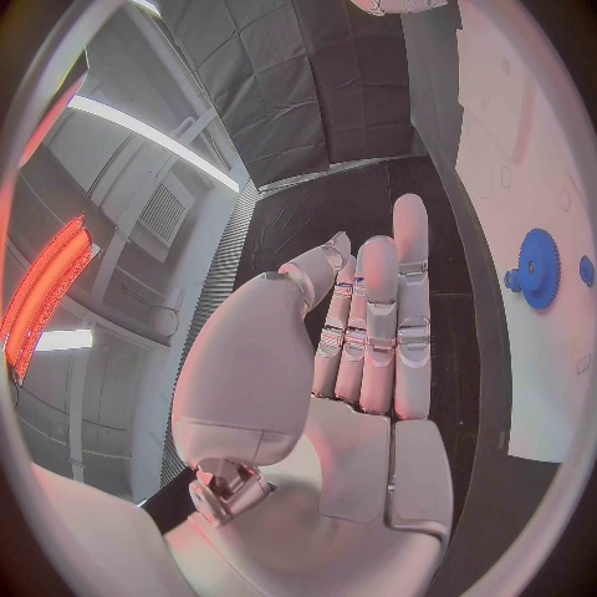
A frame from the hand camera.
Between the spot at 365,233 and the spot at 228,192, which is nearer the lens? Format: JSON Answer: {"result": "spot at 365,233"}
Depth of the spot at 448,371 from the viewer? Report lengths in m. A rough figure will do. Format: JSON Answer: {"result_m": 0.6}
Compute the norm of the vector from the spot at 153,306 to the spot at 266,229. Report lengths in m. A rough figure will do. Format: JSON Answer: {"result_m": 1.4}
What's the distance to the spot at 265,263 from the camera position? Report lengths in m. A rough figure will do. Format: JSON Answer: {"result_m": 1.1}
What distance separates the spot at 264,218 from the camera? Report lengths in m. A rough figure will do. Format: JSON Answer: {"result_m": 1.3}
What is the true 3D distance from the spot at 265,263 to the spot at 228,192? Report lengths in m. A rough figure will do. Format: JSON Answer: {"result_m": 1.4}
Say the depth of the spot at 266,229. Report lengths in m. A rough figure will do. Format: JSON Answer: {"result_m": 1.2}
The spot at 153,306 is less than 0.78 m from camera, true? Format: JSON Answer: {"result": false}
